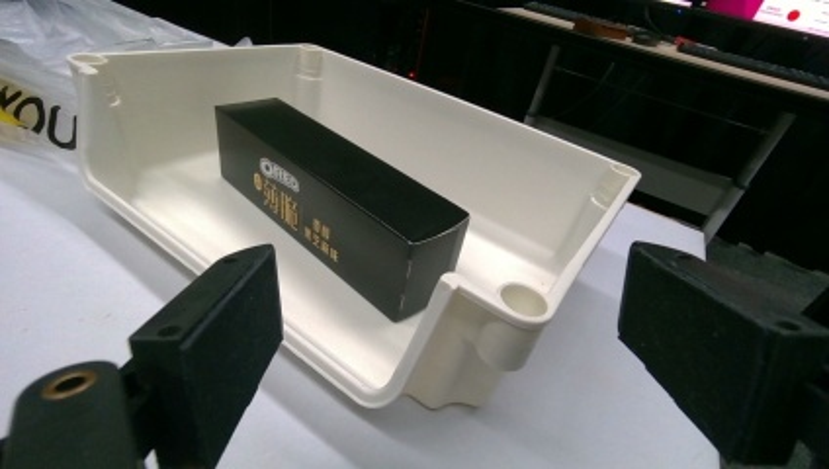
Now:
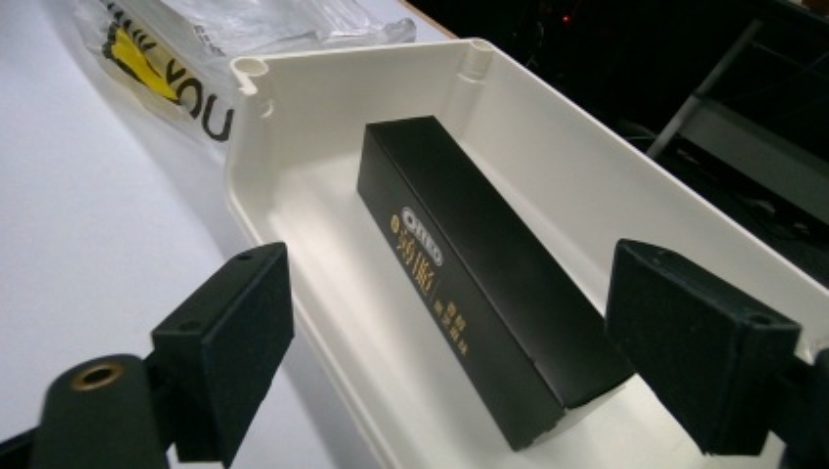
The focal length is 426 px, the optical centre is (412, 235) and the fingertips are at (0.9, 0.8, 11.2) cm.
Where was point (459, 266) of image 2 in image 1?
[313, 180]
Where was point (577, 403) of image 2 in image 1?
[420, 238]
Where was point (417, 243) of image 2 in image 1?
[277, 185]
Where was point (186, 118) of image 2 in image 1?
[29, 135]
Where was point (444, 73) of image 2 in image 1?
[284, 72]
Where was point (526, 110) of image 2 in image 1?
[361, 90]
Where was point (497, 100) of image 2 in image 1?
[338, 89]
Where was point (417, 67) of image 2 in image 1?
[256, 67]
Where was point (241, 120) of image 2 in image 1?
[87, 101]
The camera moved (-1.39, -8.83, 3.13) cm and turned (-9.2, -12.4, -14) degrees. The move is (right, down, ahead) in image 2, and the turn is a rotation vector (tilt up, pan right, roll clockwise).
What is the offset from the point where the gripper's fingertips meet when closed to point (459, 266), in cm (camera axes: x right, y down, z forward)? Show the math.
In image 1: (313, 180)
Lens distortion: small
With the camera's turn undone = (313, 180) rotated by (9.2, 12.4, 14) degrees = (429, 99)
Disparity in y = 99 - 266 = -167 px
Pixels from centre = 99 - 235 = -136 px
Depth = (focal length × move down - pixels from centre × move ahead) / disparity = (426 × (-8.83) - (-136) × 3.13) / (-167) = (-3761.58 - (-425.68)) / (-167) = -3335.9 / (-167) = 20.0 cm
Right of the camera = (x - centre x) × depth / focal length = (459 - 412) × 20.0 / 426 = 2.2 cm
Down from the camera = (y - centre y) × depth / focal length = (266 - 235) × 20.0 / 426 = 1.5 cm
From the fingertips = (right, down, depth) - fingertips = (2.2, 1.5, 20.0) - (0.9, 0.8, 11.2) = (1.3, 0.7, 8.8) cm
Between the fingers? no
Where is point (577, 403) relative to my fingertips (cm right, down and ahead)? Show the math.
In image 1: (420, 238)
Lens distortion: small
With the camera's turn undone = (420, 238) rotated by (9.2, 12.4, 14) degrees = (522, 182)
Disparity in y = 182 - 403 = -221 px
Pixels from centre = 182 - 235 = -53 px
Depth = (focal length × move down - pixels from centre × move ahead) / disparity = (426 × (-8.83) - (-53) × 3.13) / (-221) = (-3761.58 - (-165.89)) / (-221) = -3595.69 / (-221) = 16.3 cm
Right of the camera = (x - centre x) × depth / focal length = (577 - 412) × 16.3 / 426 = 6.3 cm
Down from the camera = (y - centre y) × depth / focal length = (403 - 235) × 16.3 / 426 = 6.4 cm
From the fingertips = (right, down, depth) - fingertips = (6.3, 6.4, 16.3) - (0.9, 0.8, 11.2) = (5.4, 5.6, 5.1) cm
Between the fingers? no
